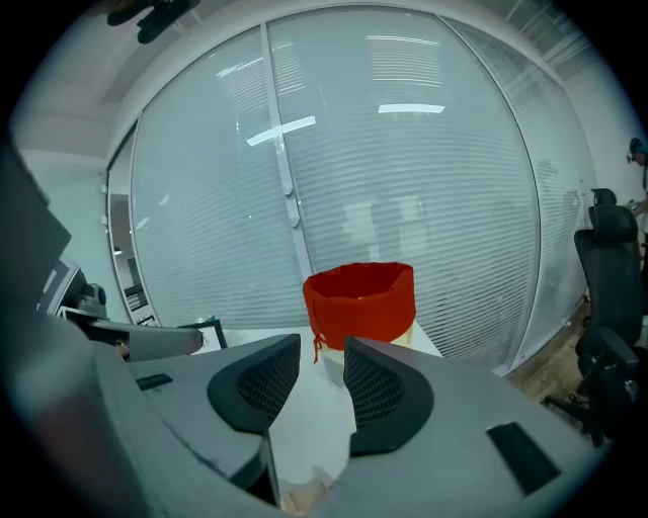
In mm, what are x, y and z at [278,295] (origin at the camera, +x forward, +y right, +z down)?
(506, -155, 135)

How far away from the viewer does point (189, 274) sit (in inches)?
21.38

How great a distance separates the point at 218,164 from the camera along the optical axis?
452 millimetres

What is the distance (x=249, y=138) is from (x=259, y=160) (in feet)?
0.355

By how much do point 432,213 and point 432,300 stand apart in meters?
0.289

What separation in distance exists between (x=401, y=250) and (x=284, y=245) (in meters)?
0.365

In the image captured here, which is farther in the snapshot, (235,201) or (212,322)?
(235,201)

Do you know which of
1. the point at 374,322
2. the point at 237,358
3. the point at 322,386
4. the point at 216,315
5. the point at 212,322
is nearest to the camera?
the point at 237,358

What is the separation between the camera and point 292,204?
0.429 m

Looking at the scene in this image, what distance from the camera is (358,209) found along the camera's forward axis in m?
0.430

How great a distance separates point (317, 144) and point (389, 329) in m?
0.508

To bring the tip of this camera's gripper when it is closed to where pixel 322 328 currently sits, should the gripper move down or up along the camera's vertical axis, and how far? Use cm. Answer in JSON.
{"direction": "down", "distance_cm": 4.2}

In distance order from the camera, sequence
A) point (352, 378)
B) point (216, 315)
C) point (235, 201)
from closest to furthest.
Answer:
1. point (352, 378)
2. point (235, 201)
3. point (216, 315)

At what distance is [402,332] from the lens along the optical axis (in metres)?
0.173

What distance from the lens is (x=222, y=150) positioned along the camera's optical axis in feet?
1.447

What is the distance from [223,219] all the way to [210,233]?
0.280 feet

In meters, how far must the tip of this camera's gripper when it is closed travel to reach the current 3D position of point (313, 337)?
0.337

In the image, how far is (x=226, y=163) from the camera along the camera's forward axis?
1.471 feet

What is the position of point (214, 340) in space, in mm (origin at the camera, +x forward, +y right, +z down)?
(344, -308, 236)

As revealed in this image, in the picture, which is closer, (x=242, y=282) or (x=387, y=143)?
(x=387, y=143)

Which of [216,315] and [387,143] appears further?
[216,315]

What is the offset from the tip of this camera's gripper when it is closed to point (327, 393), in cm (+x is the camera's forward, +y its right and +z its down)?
(11.5, 1.4, 19.3)

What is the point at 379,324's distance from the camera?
0.162m

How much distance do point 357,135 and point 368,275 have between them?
42.2 cm

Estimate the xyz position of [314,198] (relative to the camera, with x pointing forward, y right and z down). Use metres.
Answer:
(0.438, -0.028, -0.173)

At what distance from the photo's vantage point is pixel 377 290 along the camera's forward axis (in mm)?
300

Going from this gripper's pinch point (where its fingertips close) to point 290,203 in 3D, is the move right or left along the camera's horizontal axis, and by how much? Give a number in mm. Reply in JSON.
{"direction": "left", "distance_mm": 92}
